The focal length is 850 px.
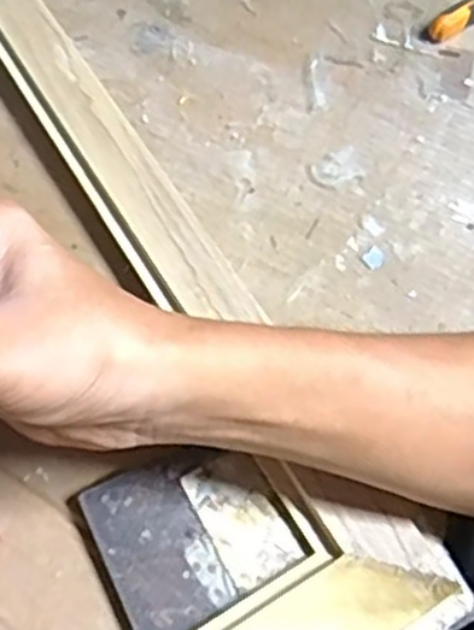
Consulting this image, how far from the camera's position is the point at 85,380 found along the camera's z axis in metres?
0.26

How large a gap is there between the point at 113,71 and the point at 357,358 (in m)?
0.29

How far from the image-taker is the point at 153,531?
36.3 centimetres

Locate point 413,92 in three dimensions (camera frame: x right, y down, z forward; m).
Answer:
(0.112, -0.142, 0.533)

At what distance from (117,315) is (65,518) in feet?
0.46

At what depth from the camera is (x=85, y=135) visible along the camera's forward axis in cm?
45.2

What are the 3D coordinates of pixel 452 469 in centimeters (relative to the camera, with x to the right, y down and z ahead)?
(7.7, 5.5, 31.5)

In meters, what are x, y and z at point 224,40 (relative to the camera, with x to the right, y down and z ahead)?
(-0.008, -0.180, 0.541)

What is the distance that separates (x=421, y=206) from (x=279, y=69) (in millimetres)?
134

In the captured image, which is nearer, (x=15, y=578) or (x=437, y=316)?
(x=15, y=578)

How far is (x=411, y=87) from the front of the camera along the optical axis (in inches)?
21.06

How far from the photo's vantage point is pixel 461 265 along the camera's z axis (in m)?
0.46

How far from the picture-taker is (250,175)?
48.2cm

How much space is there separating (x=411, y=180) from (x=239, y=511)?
22.5cm

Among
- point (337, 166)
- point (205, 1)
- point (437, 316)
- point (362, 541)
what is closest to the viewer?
point (362, 541)

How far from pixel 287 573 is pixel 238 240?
177 millimetres

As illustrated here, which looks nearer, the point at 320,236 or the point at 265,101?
the point at 320,236

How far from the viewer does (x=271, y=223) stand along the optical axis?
0.47 metres

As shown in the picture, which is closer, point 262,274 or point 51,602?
point 51,602

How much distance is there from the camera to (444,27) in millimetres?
550

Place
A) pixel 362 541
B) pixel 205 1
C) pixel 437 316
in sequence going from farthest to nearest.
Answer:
pixel 205 1
pixel 437 316
pixel 362 541

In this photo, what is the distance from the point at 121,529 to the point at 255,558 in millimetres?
56

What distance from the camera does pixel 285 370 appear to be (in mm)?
291
